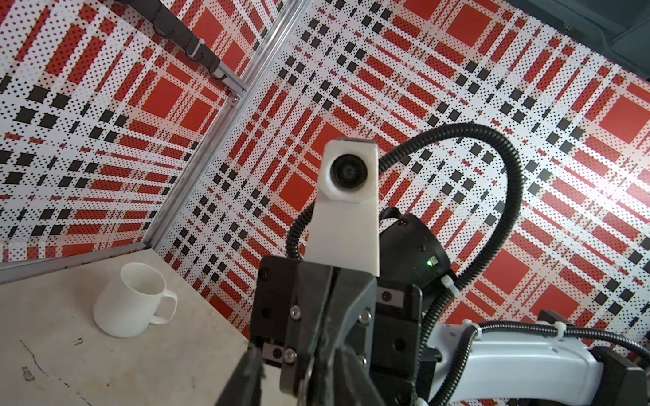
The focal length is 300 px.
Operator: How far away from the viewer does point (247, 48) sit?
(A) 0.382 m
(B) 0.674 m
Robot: B
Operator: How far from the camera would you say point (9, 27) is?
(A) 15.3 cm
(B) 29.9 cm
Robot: B
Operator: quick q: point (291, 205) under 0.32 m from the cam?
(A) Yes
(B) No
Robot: B
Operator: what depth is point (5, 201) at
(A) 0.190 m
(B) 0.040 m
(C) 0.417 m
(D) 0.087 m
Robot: C
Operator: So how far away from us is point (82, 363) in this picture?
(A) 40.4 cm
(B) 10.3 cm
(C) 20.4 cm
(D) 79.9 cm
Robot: A
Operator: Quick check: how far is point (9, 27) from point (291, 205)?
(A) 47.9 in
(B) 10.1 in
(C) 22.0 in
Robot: C
